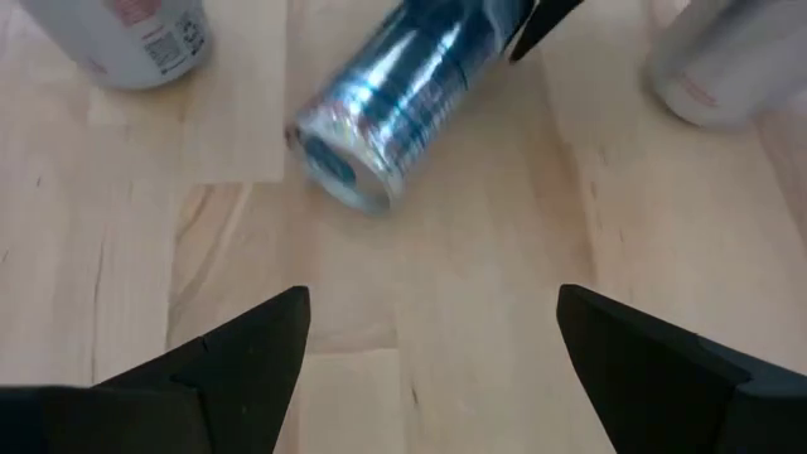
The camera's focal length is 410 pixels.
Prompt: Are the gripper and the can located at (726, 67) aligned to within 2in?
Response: No

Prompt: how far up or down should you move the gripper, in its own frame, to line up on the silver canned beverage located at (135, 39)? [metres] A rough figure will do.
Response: Up: 0.07m

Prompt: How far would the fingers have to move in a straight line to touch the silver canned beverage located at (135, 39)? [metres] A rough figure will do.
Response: 0.16m

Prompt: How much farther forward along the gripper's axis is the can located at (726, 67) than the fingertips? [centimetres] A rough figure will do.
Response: 10cm

